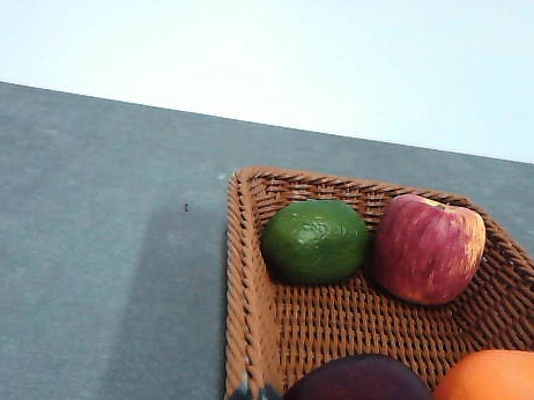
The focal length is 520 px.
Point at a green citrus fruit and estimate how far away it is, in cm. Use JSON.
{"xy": [314, 239], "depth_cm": 33.7}
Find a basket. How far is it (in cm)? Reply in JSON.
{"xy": [286, 330], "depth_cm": 32.2}
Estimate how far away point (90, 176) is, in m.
0.492
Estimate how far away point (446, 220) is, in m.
0.334
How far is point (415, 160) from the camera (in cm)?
70.1
